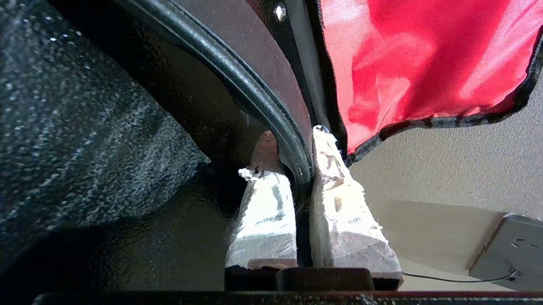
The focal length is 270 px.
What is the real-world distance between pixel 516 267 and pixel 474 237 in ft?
0.266

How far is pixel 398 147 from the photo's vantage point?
35.3cm

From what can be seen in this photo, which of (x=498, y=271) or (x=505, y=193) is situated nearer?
(x=505, y=193)

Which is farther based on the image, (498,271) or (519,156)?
(498,271)

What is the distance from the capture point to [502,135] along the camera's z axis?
0.936 feet

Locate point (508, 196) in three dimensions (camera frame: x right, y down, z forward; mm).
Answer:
(291, 51, 334)

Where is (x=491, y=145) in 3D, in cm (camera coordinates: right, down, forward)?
(24.0, -1.0, 29.8)

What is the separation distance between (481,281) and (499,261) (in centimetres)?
8.3

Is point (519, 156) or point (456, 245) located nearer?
point (519, 156)

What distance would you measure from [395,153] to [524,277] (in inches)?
11.95

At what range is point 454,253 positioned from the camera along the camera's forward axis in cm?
45.7

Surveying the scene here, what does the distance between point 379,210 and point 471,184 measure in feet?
0.482

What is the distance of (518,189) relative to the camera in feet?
1.057

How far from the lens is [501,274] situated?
441 millimetres

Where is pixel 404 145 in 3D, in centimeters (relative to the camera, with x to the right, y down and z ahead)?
(16.8, -1.1, 34.8)

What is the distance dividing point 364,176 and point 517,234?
0.213m

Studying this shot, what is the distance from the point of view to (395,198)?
42.6cm

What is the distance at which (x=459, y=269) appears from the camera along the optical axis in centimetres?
48.2

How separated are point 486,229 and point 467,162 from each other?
0.135 metres

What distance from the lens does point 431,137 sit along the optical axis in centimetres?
32.2

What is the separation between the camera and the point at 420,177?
37.4 cm
